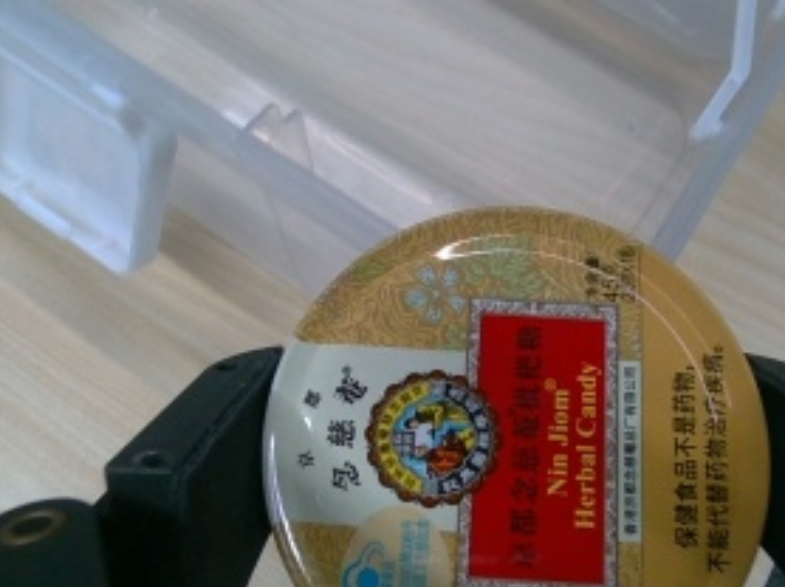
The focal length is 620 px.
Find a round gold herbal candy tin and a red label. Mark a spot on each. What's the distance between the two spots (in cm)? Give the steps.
Round gold herbal candy tin: pixel (515, 455), depth ≈ 7.8 cm
Red label: pixel (537, 526), depth ≈ 7.6 cm
Offset across the image ≈ 0.9 cm
Depth offset = 7.8 - 7.6 = 0.2 cm
Distance = √(offset across the image² + depth offset²) = √(0.9² + 0.2²) = 0.9 cm
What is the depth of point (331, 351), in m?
0.081
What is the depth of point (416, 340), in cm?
8.1
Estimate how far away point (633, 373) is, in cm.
8.0
